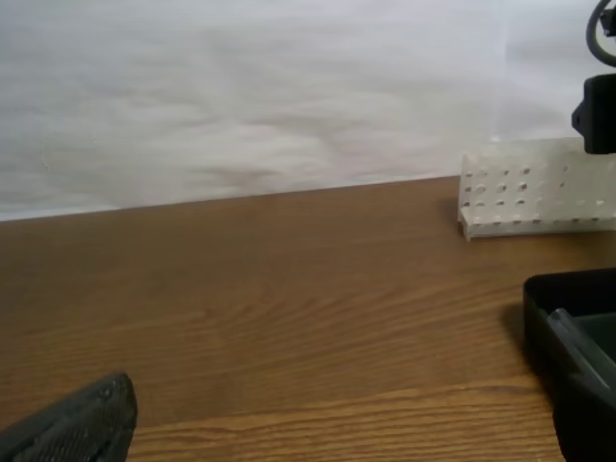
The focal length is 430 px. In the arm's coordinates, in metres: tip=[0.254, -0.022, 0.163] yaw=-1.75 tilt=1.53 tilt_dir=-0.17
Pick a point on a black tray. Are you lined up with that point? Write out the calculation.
Black tray: pixel (591, 300)
Going straight down, the gripper lands: below the image
Gap right in the image ≈ 0.182 m
Gap up in the image ≈ 0.232 m
Image right, in the arm's axes = (cos(yaw), sin(yaw)) = (cos(-1.75), sin(-1.75)) = (-0.178, -0.984)
Image up, in the arm's axes = (-sin(yaw), cos(yaw)) = (0.984, -0.178)
Move = gap right × image right + gap up × image up = 0.182 × (-0.178, -0.984) + 0.232 × (0.984, -0.178) = (0.196, -0.220) m
New position = tip + move = (0.254, -0.022) + (0.196, -0.220) = (0.450, -0.242) m
Distance to move = √(0.196² + (-0.220)²) = 0.295 m
Lined up (within 0.02 m)? 0.295 ≥ 0.02, so no
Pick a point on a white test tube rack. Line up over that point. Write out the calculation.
White test tube rack: pixel (544, 193)
Going straight down, the gripper lands: below the image
Gap right in the image ≈ 0.188 m
Gap up in the image ≈ 0.380 m
Image right, in the arm's axes = (cos(yaw), sin(yaw)) = (cos(-1.75), sin(-1.75)) = (-0.178, -0.984)
Image up, in the arm's axes = (-sin(yaw), cos(yaw)) = (0.984, -0.178)
Move = gap right × image right + gap up × image up = 0.188 × (-0.178, -0.984) + 0.380 × (0.984, -0.178) = (0.340, -0.253) m
New position = tip + move = (0.254, -0.022) + (0.340, -0.253) = (0.594, -0.275) m
Distance to move = √(0.340² + (-0.253)²) = 0.424 m
Lined up to begin with (within 0.02 m)? 0.424 ≥ 0.02, so no
